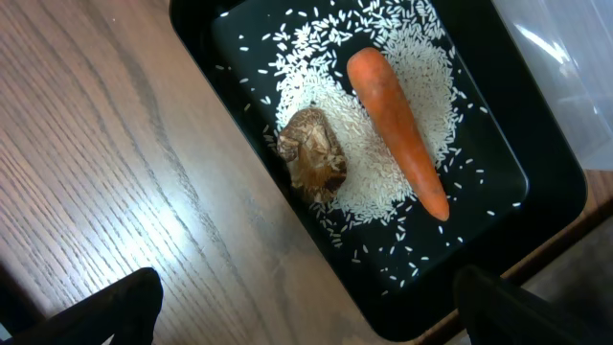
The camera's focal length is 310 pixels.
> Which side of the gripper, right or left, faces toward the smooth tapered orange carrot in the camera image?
right
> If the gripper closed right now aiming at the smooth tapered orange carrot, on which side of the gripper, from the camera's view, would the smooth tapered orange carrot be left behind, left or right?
right
